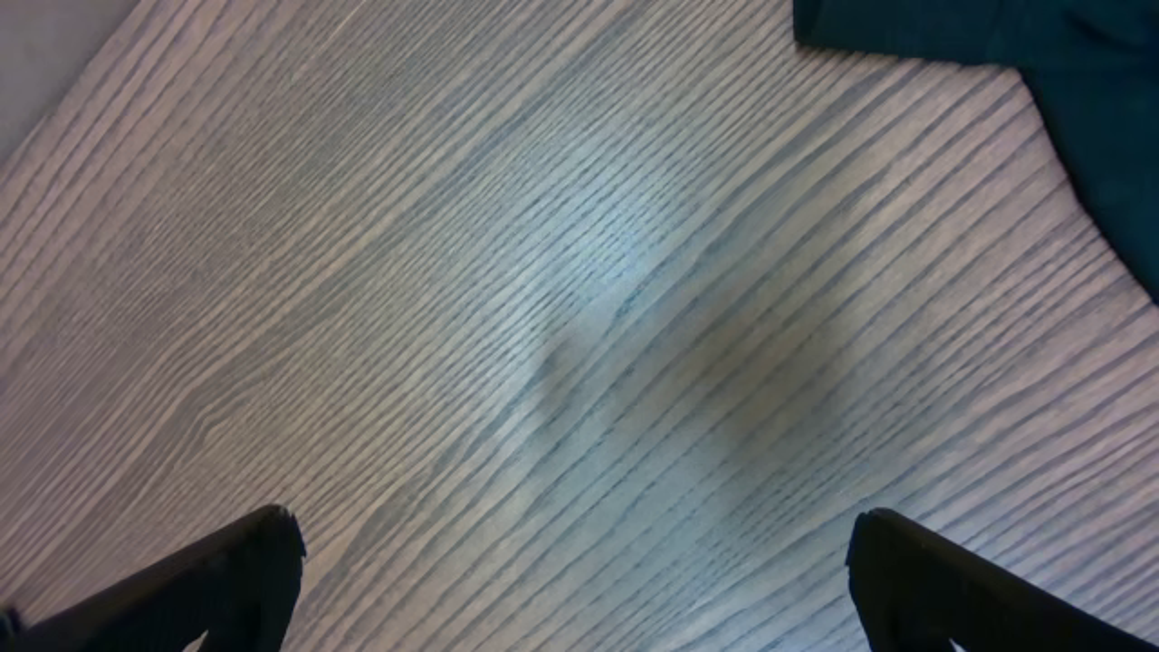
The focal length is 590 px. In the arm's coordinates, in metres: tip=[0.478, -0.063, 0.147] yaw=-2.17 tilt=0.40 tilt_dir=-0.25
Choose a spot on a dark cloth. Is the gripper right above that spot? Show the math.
Dark cloth: pixel (1080, 44)
Spot straight below the gripper: (628, 387)
Error right in the picture ≈ 0.161 m
Error up in the picture ≈ 0.130 m
Picture right, in the arm's axes = (cos(yaw), sin(yaw)) = (cos(-2.17), sin(-2.17)) = (-0.564, -0.826)
Picture up, in the arm's axes = (-sin(yaw), cos(yaw)) = (0.826, -0.564)
Move = error right × picture right + error up × picture up = 0.161 × (-0.564, -0.826) + 0.130 × (0.826, -0.564) = (0.017, -0.206) m
Goal = tip + move = (0.478, -0.063) + (0.017, -0.206) = (0.495, -0.269) m
Length of the move = √(0.017² + (-0.206)²) = 0.207 m
Lined up (within 0.02 m)? 0.207 ≥ 0.02, so no
